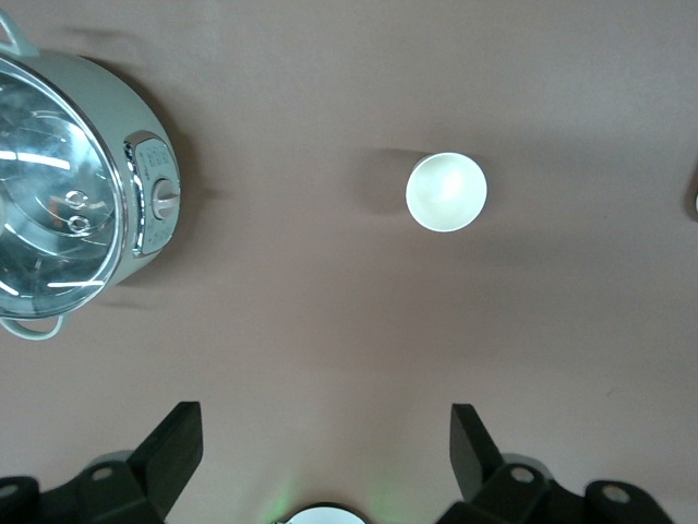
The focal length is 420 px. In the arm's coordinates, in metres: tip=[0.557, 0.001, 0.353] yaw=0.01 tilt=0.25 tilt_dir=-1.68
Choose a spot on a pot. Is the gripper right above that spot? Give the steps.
Pot: at (91, 174)
Where the gripper would land: (351, 218)
Error right in the image: about -0.273 m
Error up in the image: about 0.064 m
Image right, in the arm's axes = (cos(yaw), sin(yaw)) = (cos(0.01), sin(0.01)) = (1.000, 0.010)
Image up, in the arm's axes = (-sin(yaw), cos(yaw)) = (-0.010, 1.000)
Move = error right * image right + error up * image up = -0.273 * (1.000, 0.010) + 0.064 * (-0.010, 1.000) = (-0.274, 0.061) m
New position = tip + move = (0.557, 0.001) + (-0.274, 0.061) = (0.283, 0.062) m
Length of the move = sqrt((-0.274)^2 + 0.061^2) = 0.281 m
Lined up (within 0.02 m)? 0.281 >= 0.02, so no
